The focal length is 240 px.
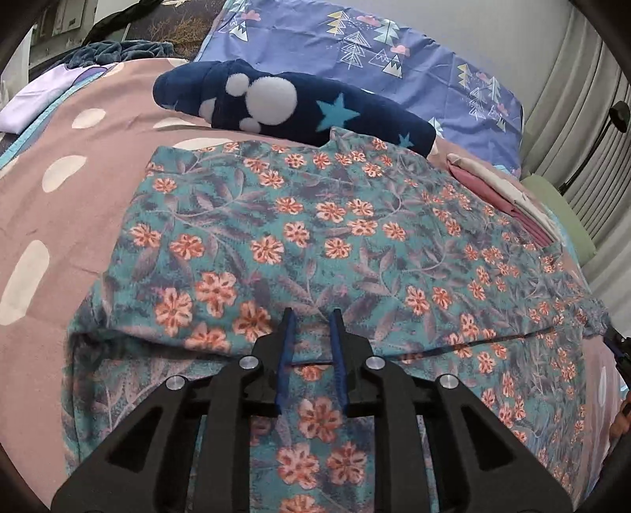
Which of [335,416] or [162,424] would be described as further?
[335,416]

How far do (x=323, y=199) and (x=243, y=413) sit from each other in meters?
0.149

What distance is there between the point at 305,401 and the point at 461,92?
46.93 inches

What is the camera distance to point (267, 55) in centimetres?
64.5

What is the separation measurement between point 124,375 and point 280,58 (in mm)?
964

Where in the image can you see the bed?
[59, 197]

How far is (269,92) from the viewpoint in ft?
0.775

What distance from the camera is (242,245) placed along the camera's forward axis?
13.2 cm

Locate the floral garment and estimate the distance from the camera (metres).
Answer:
[335, 245], 0.152 metres

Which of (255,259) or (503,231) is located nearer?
(255,259)

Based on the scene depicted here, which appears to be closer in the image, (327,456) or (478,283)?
(327,456)

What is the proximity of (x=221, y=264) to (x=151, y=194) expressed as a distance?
0.241ft

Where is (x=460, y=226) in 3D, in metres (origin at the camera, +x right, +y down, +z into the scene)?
(0.150, -0.030, 0.213)

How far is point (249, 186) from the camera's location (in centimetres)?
16.7

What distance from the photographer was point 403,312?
13.3 cm

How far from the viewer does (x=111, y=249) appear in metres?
0.110

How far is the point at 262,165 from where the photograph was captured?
184mm

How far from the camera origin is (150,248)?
10.4 cm

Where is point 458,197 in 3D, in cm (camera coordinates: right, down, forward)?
(18.6, -7.5, 26.3)
